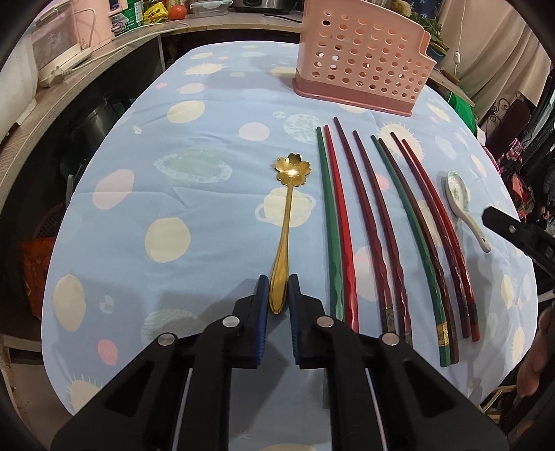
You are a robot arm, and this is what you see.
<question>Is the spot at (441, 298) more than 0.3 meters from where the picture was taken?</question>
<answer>no</answer>
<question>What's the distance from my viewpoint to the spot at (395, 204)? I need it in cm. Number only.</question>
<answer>16.7</answer>
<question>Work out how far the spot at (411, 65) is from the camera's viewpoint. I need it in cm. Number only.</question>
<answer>17.3</answer>
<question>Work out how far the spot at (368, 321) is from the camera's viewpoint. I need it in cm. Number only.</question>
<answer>12.1</answer>
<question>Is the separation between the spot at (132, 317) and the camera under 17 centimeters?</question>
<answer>yes</answer>
